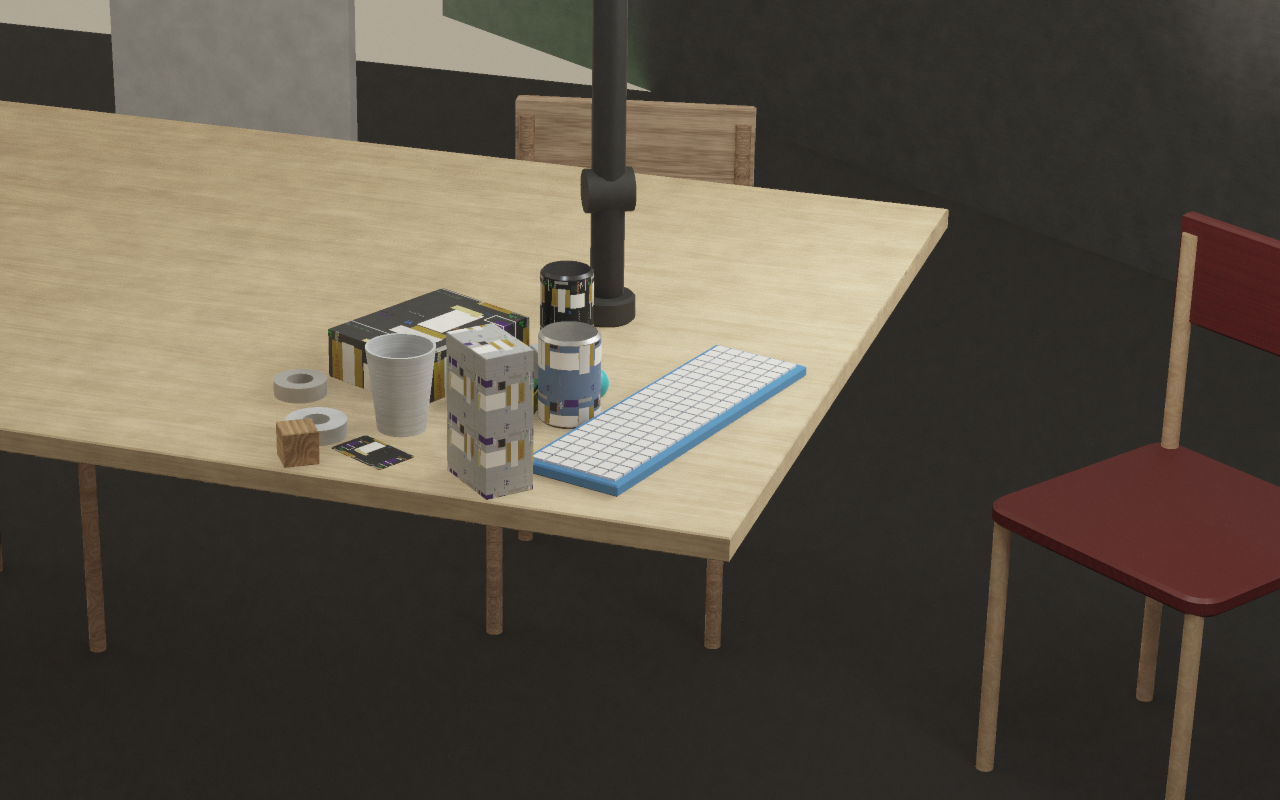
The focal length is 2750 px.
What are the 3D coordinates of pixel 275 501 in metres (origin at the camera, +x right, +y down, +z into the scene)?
(-0.696, 0.194, 5.264)

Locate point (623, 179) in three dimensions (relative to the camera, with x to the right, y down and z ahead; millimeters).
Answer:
(-21, -278, 3475)

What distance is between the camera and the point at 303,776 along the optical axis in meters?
4.320

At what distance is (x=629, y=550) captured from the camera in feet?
16.713

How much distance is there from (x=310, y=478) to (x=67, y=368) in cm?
44.9

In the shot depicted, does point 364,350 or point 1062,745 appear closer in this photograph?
point 364,350

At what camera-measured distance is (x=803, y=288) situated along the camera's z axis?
144.97 inches

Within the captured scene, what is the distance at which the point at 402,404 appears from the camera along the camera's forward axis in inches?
124.98

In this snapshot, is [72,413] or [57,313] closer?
[72,413]

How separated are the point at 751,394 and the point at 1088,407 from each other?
8.539 ft

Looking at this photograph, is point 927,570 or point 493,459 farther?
point 927,570

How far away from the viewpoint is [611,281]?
352.3cm

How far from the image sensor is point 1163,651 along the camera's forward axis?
187.54 inches

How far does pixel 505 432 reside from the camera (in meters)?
3.021

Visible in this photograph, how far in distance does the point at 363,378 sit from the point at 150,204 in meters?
0.773

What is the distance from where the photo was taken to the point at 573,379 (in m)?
3.199

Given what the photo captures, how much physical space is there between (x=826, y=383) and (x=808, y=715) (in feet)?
4.193

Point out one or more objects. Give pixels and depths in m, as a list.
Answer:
- card (372, 452): 3.152 m
- can (569, 374): 3.196 m
